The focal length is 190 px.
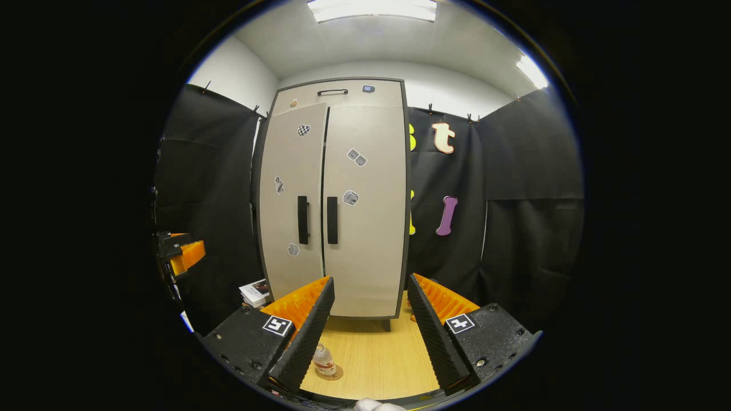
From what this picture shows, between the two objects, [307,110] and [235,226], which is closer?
[307,110]

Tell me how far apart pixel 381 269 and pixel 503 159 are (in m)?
1.195

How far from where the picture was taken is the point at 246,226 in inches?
43.15

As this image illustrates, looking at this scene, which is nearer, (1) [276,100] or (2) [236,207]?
(1) [276,100]

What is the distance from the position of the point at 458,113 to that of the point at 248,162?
5.461 ft

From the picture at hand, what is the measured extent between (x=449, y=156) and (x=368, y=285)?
44.39 inches

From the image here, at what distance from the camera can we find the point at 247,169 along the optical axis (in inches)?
41.87

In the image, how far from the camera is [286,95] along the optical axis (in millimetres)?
597

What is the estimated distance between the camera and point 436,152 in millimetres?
1124

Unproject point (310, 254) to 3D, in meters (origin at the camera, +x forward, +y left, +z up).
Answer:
(0.559, 0.156, -0.108)

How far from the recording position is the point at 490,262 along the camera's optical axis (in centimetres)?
108.9

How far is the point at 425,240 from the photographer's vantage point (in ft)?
3.792

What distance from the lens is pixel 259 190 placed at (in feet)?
2.045

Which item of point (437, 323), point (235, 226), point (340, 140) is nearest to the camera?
point (437, 323)

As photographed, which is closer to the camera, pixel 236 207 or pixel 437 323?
pixel 437 323

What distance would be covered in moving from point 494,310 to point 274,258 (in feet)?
2.185

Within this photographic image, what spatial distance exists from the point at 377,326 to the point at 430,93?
6.085 feet

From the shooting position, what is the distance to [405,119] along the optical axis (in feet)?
1.666

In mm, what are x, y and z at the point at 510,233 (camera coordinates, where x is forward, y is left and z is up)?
(935, -971, -73)

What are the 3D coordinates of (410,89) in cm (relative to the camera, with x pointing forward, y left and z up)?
(114.3, -40.7, 125.4)

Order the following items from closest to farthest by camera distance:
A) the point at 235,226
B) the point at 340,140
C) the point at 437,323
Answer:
the point at 437,323
the point at 340,140
the point at 235,226

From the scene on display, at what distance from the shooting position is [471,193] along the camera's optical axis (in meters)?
1.159

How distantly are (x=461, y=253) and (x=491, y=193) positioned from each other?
0.548 m
